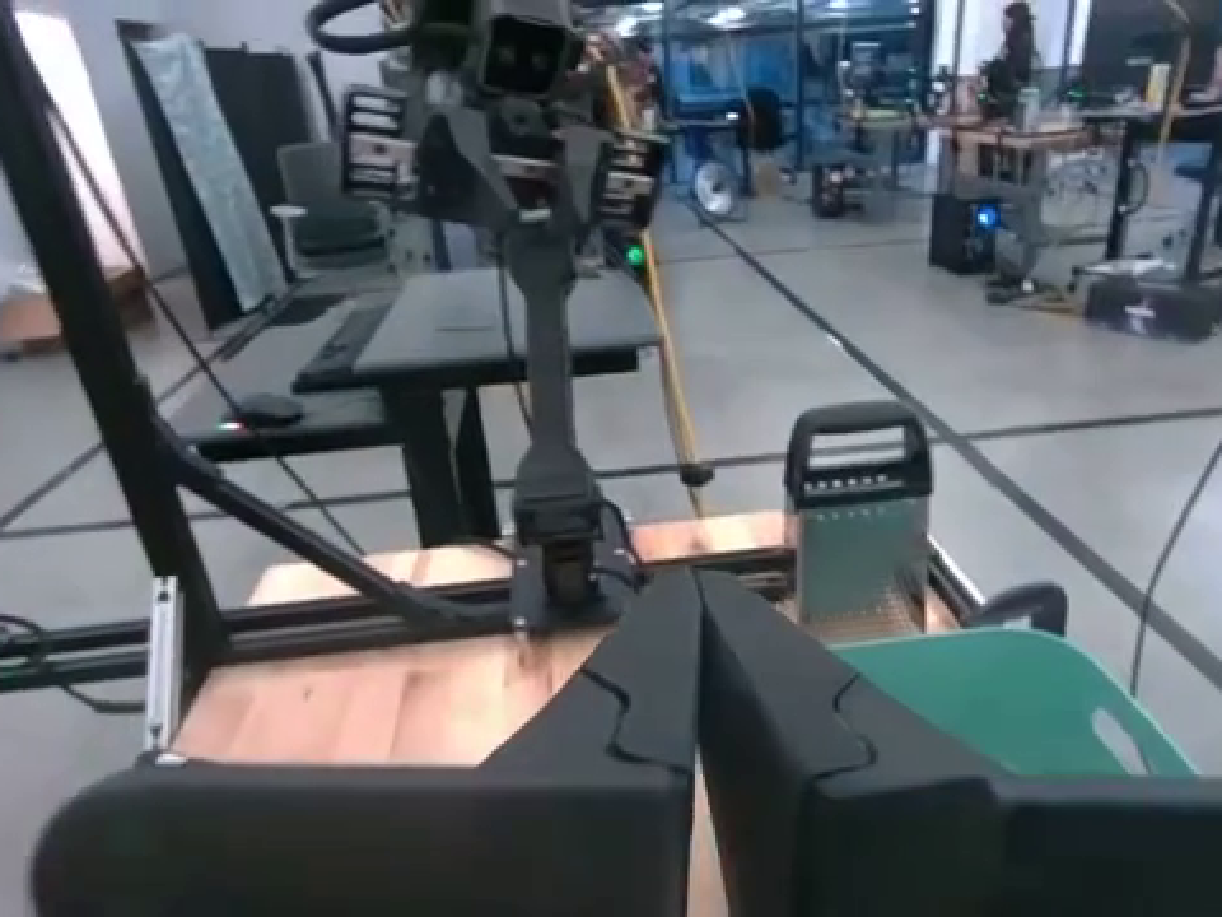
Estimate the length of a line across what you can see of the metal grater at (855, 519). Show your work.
Physical span ~ 11.8 cm
Opposite edges: (787, 519), (927, 519)
Span in pixels = 927 - 787 = 140 px
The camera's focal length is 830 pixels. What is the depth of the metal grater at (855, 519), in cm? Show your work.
Distance from the camera = focal length * physical span / span in pixels = 830 * 11.8 / 140 = 70.0 cm
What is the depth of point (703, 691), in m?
0.084
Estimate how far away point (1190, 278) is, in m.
4.076
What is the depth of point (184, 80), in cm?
478.8
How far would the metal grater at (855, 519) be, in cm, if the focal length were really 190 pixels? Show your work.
Distance from the camera = focal length * physical span / span in pixels = 190 * 11.8 / 140 = 16.0 cm
